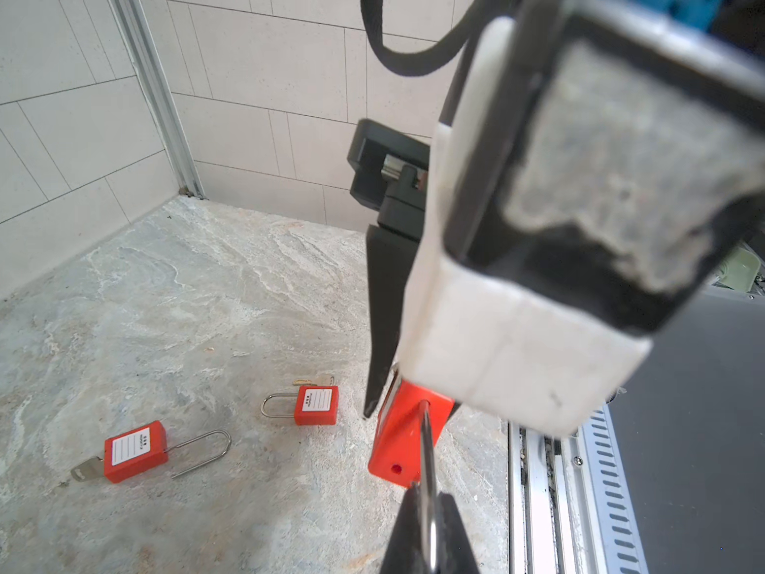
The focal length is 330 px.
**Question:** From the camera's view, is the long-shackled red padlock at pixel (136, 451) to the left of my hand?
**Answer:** yep

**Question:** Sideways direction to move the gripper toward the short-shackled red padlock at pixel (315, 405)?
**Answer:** left

